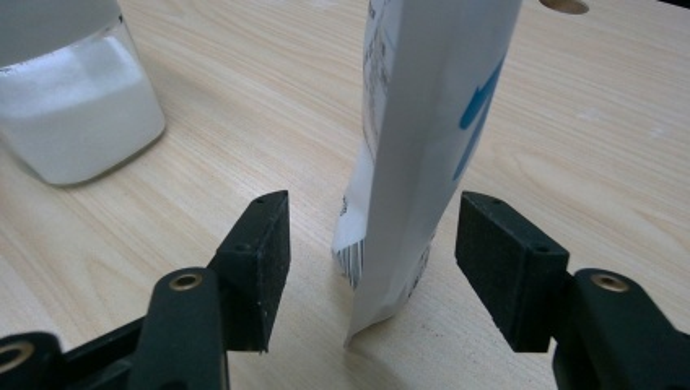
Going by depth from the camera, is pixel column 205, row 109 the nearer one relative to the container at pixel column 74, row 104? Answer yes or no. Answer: No
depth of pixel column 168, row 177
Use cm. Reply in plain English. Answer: Seen from the camera, pixel column 168, row 177 lies at a depth of 18.8 centimeters.
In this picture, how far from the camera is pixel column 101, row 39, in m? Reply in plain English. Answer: From the lens, pixel column 101, row 39 is about 0.152 meters away.
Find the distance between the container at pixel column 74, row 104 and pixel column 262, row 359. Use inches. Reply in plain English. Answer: The container at pixel column 74, row 104 and pixel column 262, row 359 sit about 5.4 inches from each other.
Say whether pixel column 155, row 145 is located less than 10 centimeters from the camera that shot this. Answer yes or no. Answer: No
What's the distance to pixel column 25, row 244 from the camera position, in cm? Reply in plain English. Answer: The camera is separated from pixel column 25, row 244 by 15.9 centimeters.
